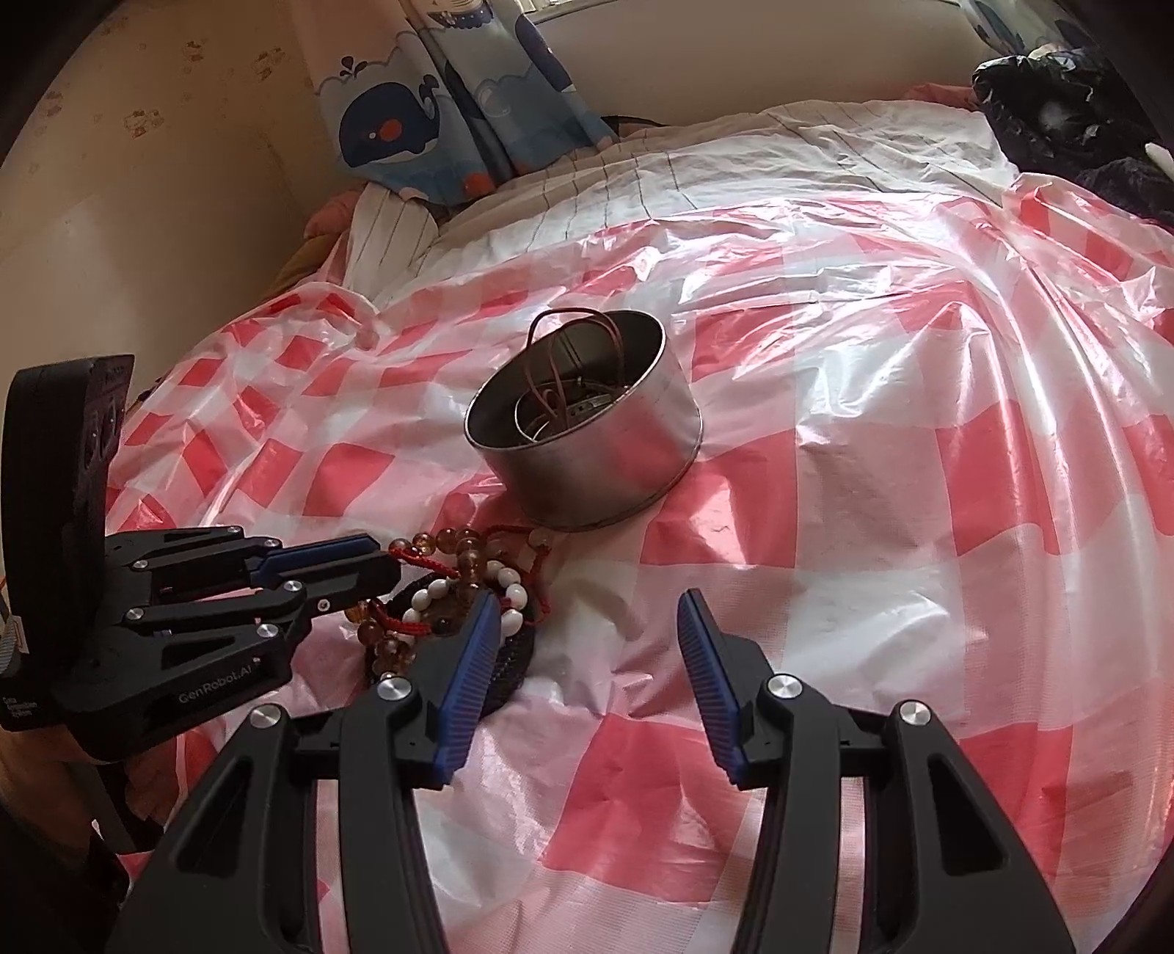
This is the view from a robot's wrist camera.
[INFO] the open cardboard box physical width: No open cardboard box visible.
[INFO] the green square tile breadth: Not in view.
[INFO] tin position in the image: (608, 470)
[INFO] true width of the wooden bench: Can't see any wooden bench.
